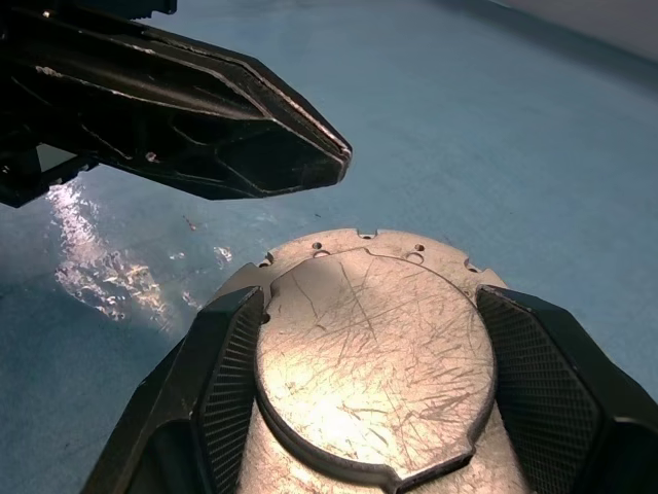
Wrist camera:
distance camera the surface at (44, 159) That's 98 millimeters.
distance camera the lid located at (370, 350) That's 89 millimeters.
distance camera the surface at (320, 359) That's 87 millimeters.
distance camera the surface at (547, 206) That's 230 millimeters.
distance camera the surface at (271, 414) That's 80 millimeters.
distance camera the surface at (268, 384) That's 82 millimeters.
